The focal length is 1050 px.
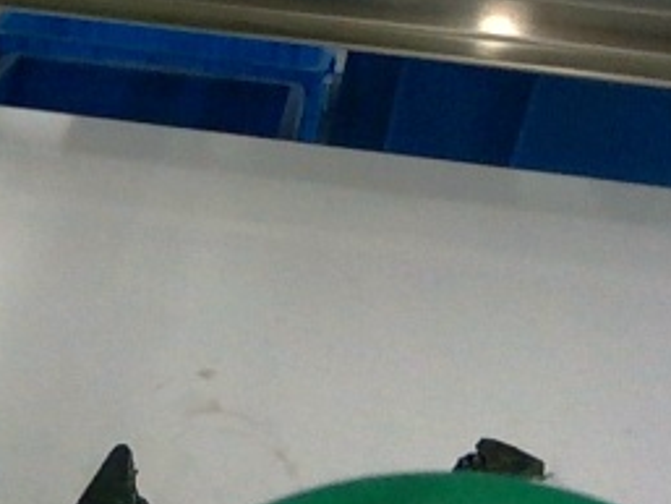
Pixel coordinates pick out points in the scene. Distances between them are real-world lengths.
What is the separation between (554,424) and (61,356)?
20.2 cm

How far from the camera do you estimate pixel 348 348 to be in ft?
1.477

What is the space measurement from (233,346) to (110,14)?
0.531 feet

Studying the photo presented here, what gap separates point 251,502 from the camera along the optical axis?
38.3 cm

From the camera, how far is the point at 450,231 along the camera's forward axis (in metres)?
0.519

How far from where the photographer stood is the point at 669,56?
0.469 m

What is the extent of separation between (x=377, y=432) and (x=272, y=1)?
194mm

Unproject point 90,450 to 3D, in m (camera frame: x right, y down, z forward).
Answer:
(-0.093, 0.075, 0.390)

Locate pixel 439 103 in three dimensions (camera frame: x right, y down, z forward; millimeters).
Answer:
(77, -114, 809)

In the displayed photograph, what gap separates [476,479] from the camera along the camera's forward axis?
8.2cm

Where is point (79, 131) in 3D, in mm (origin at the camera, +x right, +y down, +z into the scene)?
(-135, -64, 541)

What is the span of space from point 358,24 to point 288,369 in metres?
0.155

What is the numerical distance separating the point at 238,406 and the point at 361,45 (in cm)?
16.8

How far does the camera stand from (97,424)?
39.9 cm

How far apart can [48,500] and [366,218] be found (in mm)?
218

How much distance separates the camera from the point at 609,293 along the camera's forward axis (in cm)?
50.1

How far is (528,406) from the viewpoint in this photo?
17.33 inches

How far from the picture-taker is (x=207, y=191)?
517 millimetres
